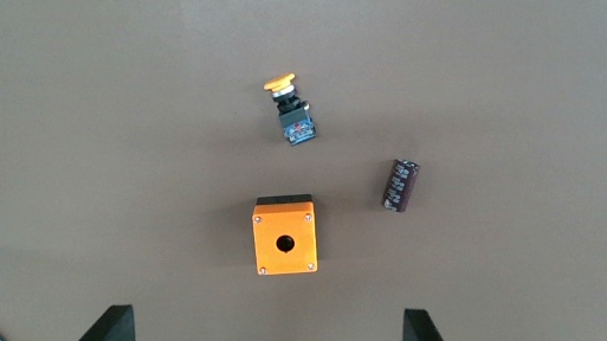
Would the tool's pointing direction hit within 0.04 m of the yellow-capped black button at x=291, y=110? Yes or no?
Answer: No
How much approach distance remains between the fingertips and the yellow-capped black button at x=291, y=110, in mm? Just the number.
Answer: 388
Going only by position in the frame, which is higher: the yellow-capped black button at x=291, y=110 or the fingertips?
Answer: The yellow-capped black button at x=291, y=110
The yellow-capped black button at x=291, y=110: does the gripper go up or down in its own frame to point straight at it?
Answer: up
